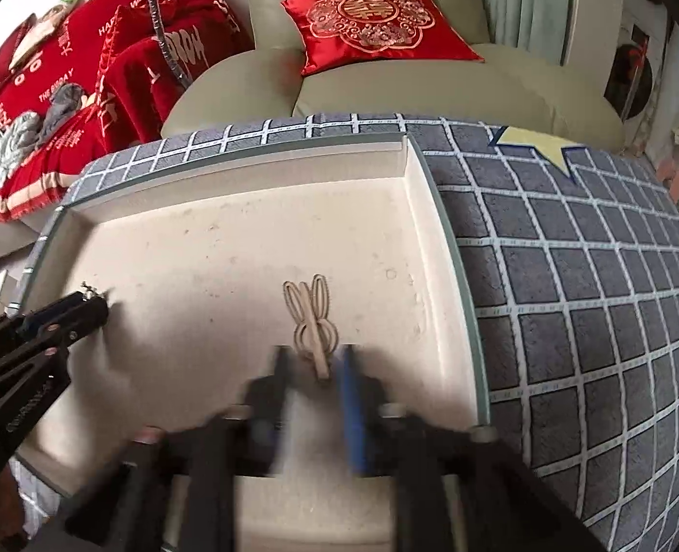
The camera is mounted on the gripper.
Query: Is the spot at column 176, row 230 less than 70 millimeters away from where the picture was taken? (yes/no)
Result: no
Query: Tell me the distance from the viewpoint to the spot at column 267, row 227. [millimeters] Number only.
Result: 173
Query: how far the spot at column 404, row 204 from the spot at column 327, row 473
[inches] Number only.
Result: 5.9
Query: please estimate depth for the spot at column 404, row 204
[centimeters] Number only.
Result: 17.5
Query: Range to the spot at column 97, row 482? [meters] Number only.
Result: 0.041
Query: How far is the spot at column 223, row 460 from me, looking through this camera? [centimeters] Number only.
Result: 5.8
